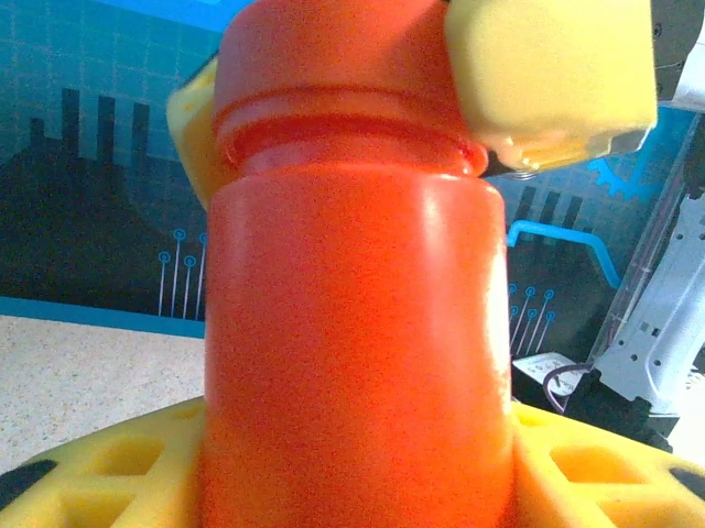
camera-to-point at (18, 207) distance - 58 cm
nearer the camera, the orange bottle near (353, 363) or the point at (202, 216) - the orange bottle near (353, 363)
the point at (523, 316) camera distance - 75 cm
